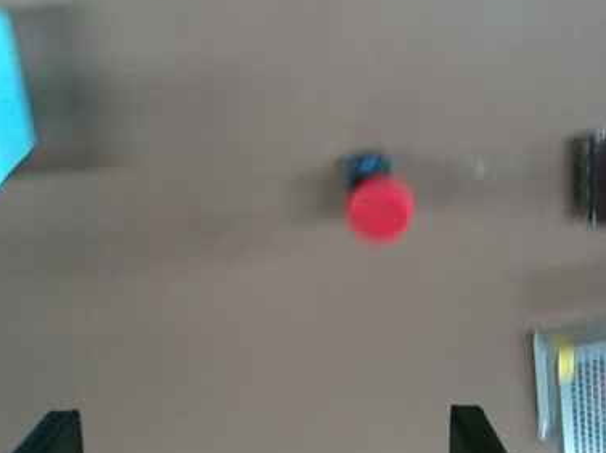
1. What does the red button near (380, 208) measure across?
3.8 cm
